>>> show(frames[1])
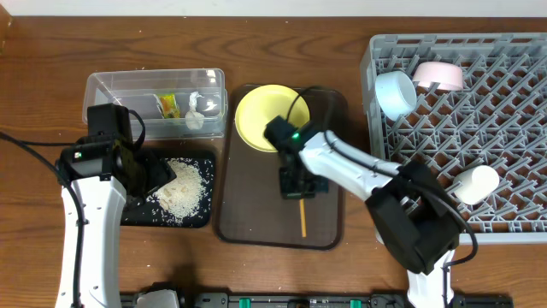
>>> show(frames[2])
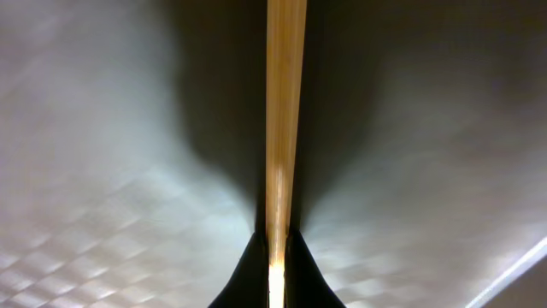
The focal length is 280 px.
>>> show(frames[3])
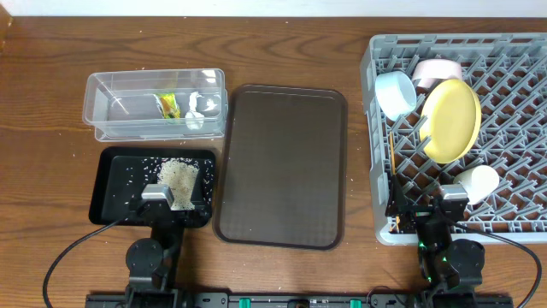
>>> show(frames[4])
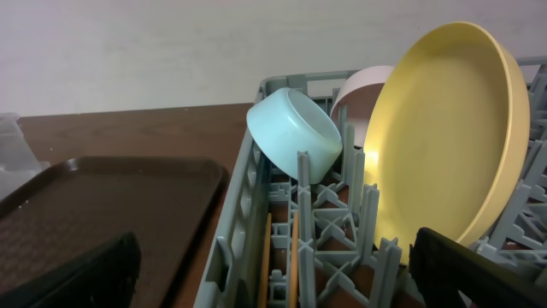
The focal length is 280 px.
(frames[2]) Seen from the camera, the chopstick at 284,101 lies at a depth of 68 millimeters.
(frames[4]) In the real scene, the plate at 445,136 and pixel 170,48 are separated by 523 millimeters, point to point.
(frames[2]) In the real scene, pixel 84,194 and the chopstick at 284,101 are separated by 73 millimeters, point to point.
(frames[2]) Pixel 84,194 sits 90 millimeters from the camera.
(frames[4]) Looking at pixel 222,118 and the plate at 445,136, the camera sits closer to the plate at 445,136.
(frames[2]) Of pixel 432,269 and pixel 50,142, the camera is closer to pixel 50,142.
